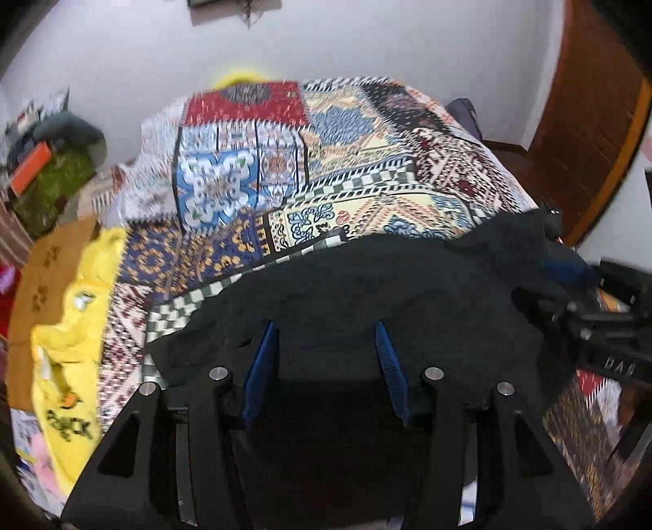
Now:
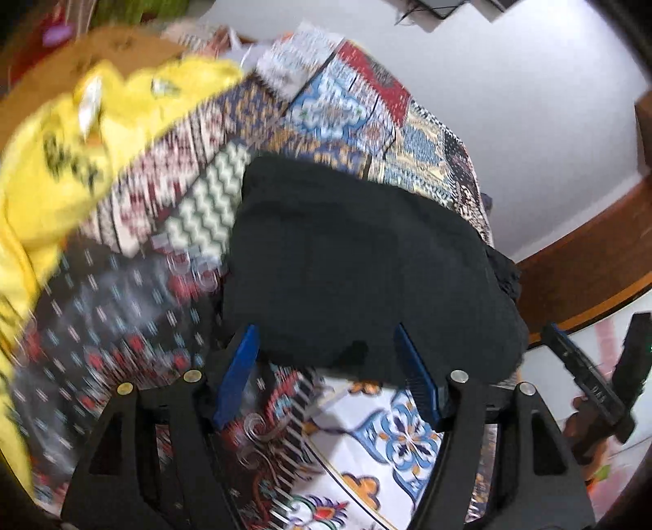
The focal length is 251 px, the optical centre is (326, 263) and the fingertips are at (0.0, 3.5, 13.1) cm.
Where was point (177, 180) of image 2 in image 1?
[131, 385]
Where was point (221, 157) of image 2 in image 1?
[150, 333]
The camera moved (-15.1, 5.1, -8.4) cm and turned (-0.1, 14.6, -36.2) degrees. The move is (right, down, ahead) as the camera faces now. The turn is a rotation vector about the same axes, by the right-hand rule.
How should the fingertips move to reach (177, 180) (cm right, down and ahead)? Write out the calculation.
Match in image 1: (131, 385)
Lens distortion: too large to triangulate
Depth by eye ≈ 20.9 cm
Right of the camera ≈ -14.9 cm
Down from the camera ≈ -8.2 cm
Offset = (right, down, depth) − fingertips = (-14.9, -8.2, 20.9) − (0.0, 3.5, 13.1) = (-14.9, -11.7, 7.8) cm
Between the fingers? no
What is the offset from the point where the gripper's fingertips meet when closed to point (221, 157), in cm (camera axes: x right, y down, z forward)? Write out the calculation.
Match in image 1: (150, 333)
Lens distortion: too large to triangulate
Depth by eye ≈ 26.2 cm
Right of the camera ≈ -12.5 cm
Down from the camera ≈ -12.7 cm
Offset = (right, down, depth) − fingertips = (-12.5, -12.7, 26.2) − (0.0, 3.5, 13.1) = (-12.5, -16.2, 13.1) cm
Between the fingers? no
